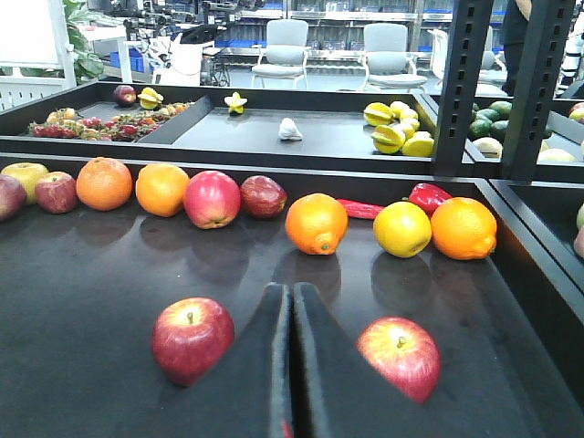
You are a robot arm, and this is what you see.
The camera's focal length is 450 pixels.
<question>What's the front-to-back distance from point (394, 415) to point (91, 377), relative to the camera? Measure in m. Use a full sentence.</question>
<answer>Along the optical axis, point (91, 377) is offset behind point (394, 415) by 0.397 meters.</answer>
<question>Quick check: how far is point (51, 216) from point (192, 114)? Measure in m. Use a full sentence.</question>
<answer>Taking depth into account, point (51, 216) and point (192, 114) are 0.700 meters apart.</answer>
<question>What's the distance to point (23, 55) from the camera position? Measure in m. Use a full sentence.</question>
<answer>From where the picture was taken, point (23, 55) is about 1.534 meters away.</answer>
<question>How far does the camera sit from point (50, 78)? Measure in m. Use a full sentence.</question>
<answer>From the lens, point (50, 78) is about 1.572 meters away.</answer>
